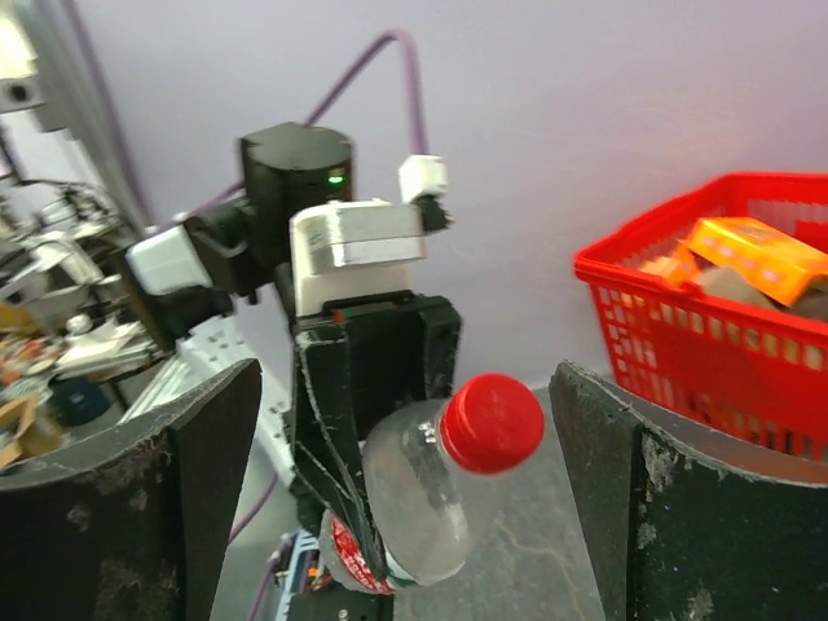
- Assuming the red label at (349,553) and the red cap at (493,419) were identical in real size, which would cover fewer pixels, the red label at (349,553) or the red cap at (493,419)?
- The red label
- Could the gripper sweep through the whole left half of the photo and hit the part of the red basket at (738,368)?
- No
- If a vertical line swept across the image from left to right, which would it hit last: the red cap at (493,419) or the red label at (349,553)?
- The red cap
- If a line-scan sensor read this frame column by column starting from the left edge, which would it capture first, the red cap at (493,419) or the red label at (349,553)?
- The red label
